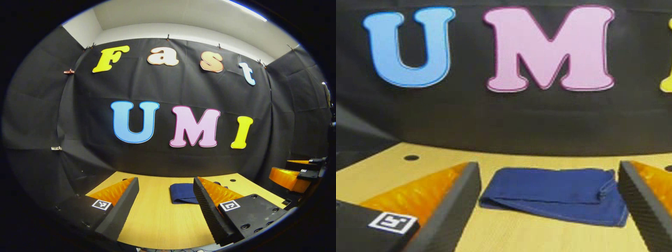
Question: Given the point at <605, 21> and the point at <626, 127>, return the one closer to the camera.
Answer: The point at <605, 21>

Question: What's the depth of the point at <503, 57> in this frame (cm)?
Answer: 75.0 centimeters

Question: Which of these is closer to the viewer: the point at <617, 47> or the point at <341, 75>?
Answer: The point at <617, 47>

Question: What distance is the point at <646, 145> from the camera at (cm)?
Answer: 79.9 centimeters

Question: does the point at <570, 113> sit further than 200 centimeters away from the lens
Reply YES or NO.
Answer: NO

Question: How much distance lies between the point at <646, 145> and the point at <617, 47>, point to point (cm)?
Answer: 37.6 centimeters

